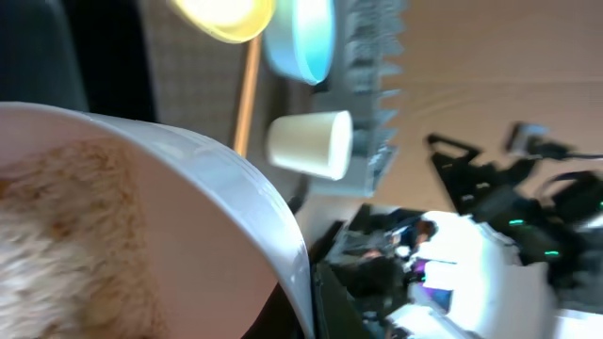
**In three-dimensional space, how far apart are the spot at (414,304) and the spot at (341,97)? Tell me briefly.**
Around 0.351 metres, point to point.

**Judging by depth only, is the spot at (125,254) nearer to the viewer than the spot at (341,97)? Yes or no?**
yes

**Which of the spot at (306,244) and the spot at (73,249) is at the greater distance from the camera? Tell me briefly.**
Farther: the spot at (306,244)

